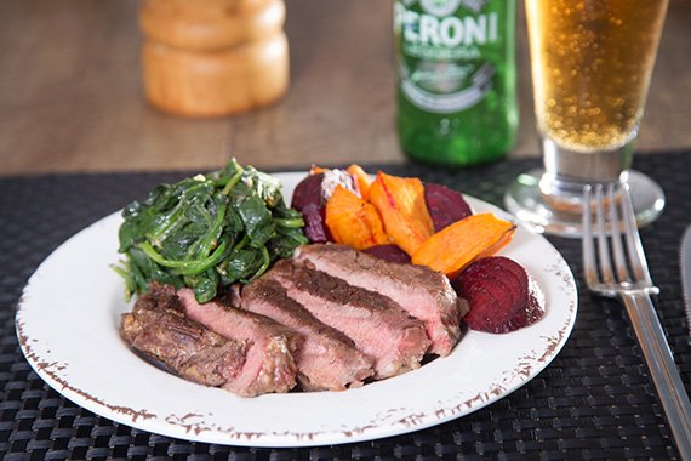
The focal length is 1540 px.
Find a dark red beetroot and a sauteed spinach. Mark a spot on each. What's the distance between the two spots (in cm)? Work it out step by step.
Dark red beetroot: at (500, 295), depth ~ 72.9 cm
Sauteed spinach: at (207, 232), depth ~ 76.2 cm
Offset across the image ~ 14.4 cm
Depth offset = 76.2 - 72.9 = 3.3 cm
Straight-line distance = sqrt(offset across the image**2 + depth offset**2) = sqrt(14.4**2 + 3.3**2) = 14.8 cm
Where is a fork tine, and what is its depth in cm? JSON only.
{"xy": [588, 240], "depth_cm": 83.8}
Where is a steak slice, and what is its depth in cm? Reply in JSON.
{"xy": [398, 288], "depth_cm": 72.6}
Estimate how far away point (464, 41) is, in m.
0.960
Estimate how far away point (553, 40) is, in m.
0.878
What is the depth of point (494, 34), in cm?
96.5
